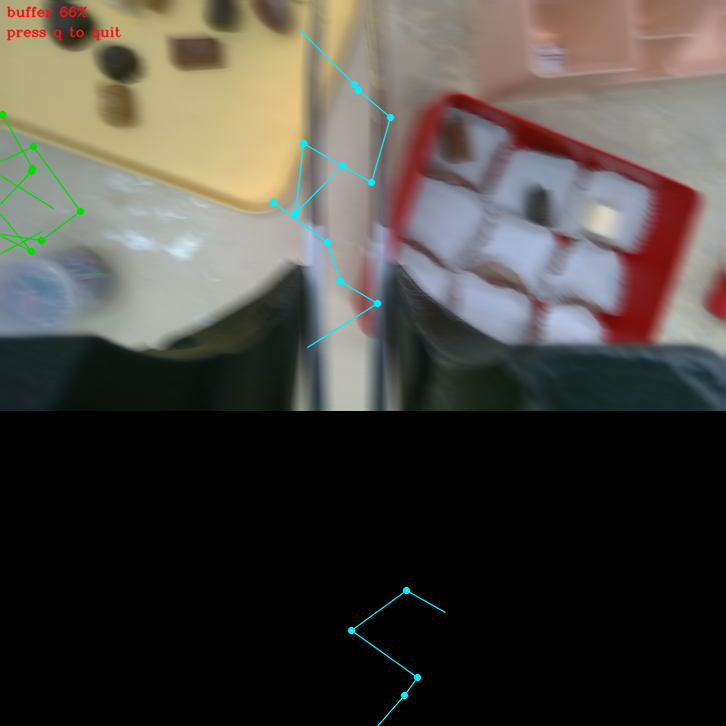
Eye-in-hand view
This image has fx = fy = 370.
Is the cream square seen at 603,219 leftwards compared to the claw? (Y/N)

N

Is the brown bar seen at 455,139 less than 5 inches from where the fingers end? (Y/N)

N

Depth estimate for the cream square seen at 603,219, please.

13.6 inches

